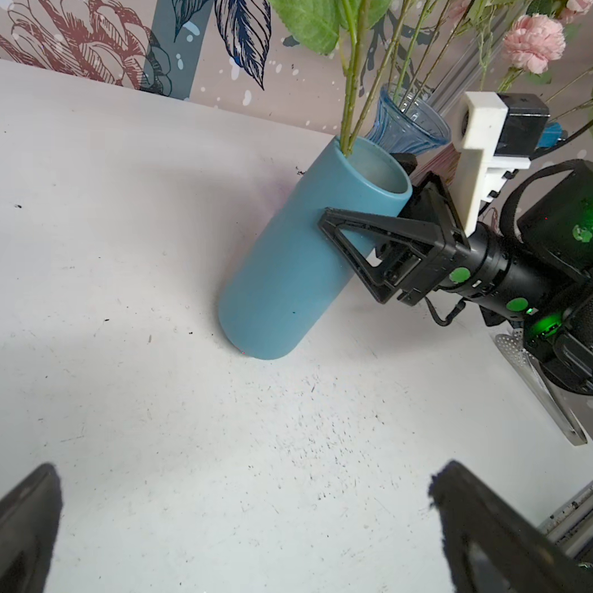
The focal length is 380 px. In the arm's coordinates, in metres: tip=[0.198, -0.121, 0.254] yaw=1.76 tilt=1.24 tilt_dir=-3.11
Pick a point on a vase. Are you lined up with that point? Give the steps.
Vase: pixel (292, 275)
Where the gripper would land, going straight down: (91, 582)
Error right in the image: about 0.098 m
Error up in the image: about 0.189 m
Image right, in the arm's axes = (cos(yaw), sin(yaw)) = (cos(1.76), sin(1.76)) = (-0.188, 0.982)
Image up, in the arm's axes = (-sin(yaw), cos(yaw)) = (-0.982, -0.188)
Move = error right * image right + error up * image up = 0.098 * (-0.188, 0.982) + 0.189 * (-0.982, -0.188) = (-0.204, 0.061) m
Target = tip + move = (0.198, -0.121) + (-0.204, 0.061) = (-0.006, -0.060) m
Length of the move = sqrt((-0.204)^2 + 0.061^2) = 0.213 m
Lined up (within 0.02 m)? 0.213 >= 0.02, so no
